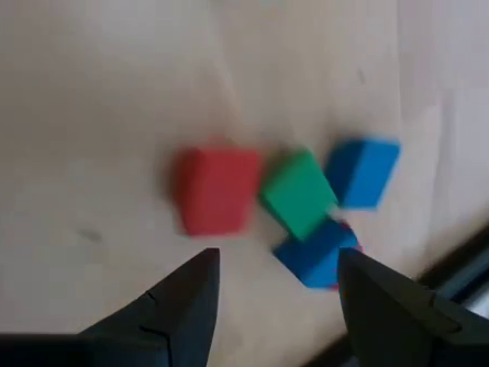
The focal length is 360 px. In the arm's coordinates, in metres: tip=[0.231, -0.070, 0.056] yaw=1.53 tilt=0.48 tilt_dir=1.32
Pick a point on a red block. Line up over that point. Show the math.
Red block: at (217, 174)
Where the gripper would land: (215, 197)
Error right in the picture ~ 0.002 m
Error up in the picture ~ 0.010 m
Picture right, in the arm's axes = (cos(yaw), sin(yaw)) = (cos(1.53), sin(1.53)) = (0.041, 0.999)
Picture up, in the arm's axes = (-sin(yaw), cos(yaw)) = (-0.999, 0.041)
Move = error right * picture right + error up * picture up = 0.002 * (0.041, 0.999) + 0.010 * (-0.999, 0.041) = (-0.010, 0.002) m
New position = tip + move = (0.231, -0.070) + (-0.010, 0.002) = (0.221, -0.068) m
Length of the move = sqrt((-0.010)**2 + 0.002**2) = 0.010 m
Lined up before moving (within 0.02 m)? 0.010 < 0.02, so yes
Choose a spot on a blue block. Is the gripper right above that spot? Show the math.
Blue block: at (307, 257)
Where the gripper would land: (215, 197)
Error right in the picture ~ 0.053 m
Error up in the picture ~ -0.047 m
Picture right, in the arm's axes = (cos(yaw), sin(yaw)) = (cos(1.53), sin(1.53)) = (0.041, 0.999)
Picture up, in the arm's axes = (-sin(yaw), cos(yaw)) = (-0.999, 0.041)
Move = error right * picture right + error up * picture up = 0.053 * (0.041, 0.999) + (-0.047) * (-0.999, 0.041) = (0.049, 0.051) m
New position = tip + move = (0.231, -0.070) + (0.049, 0.051) = (0.280, -0.019) m
Length of the move = sqrt(0.049**2 + 0.051**2) = 0.071 m
Lined up (within 0.02 m)? 0.071 >= 0.02, so no
